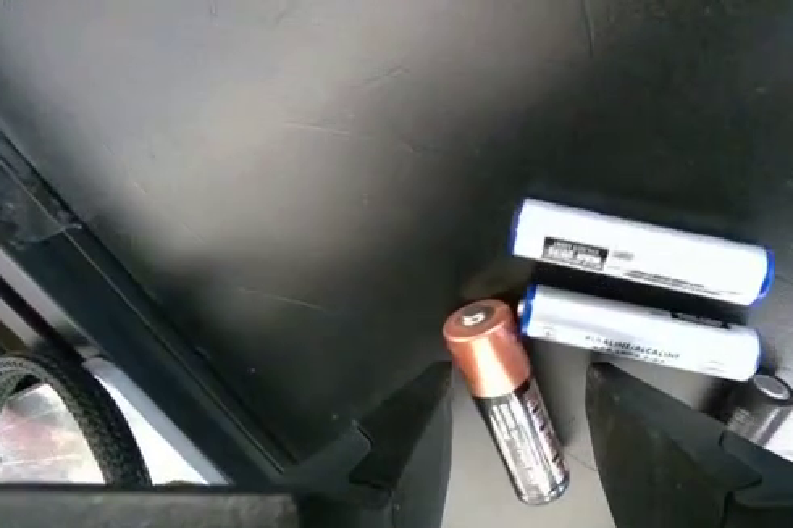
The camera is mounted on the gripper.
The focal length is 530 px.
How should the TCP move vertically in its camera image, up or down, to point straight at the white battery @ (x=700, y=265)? up
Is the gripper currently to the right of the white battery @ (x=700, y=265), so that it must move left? nope
